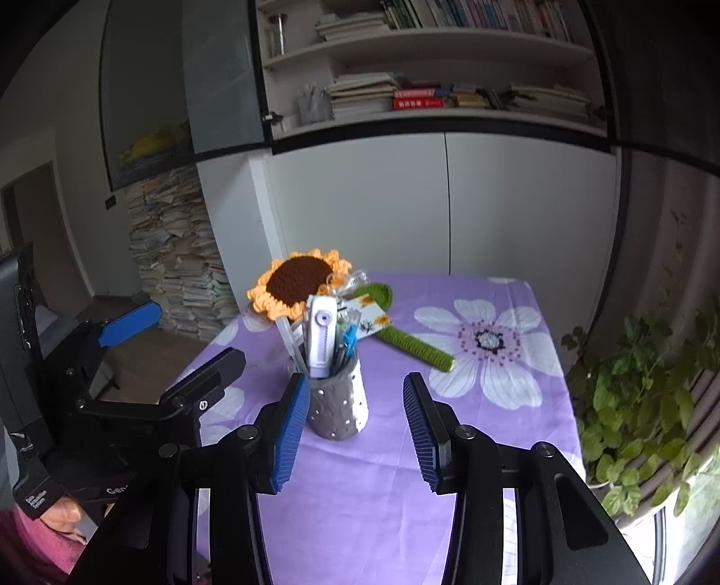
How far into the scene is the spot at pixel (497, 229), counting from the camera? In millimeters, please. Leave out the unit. 676
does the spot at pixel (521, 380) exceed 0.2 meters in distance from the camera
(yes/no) Yes.
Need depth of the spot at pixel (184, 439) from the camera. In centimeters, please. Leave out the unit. 8.4
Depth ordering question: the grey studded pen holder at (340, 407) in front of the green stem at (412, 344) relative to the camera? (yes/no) Yes.
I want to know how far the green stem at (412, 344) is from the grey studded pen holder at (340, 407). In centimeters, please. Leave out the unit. 16.1
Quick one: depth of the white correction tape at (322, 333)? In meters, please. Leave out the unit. 0.254
